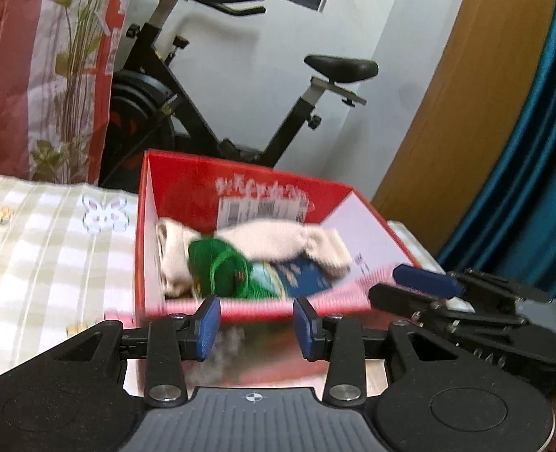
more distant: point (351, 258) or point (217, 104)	point (217, 104)
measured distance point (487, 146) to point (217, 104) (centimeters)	103
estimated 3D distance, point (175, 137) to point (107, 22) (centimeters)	51
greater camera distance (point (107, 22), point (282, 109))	point (282, 109)
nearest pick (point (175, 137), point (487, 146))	point (487, 146)
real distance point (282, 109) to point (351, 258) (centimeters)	100
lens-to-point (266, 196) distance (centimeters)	41
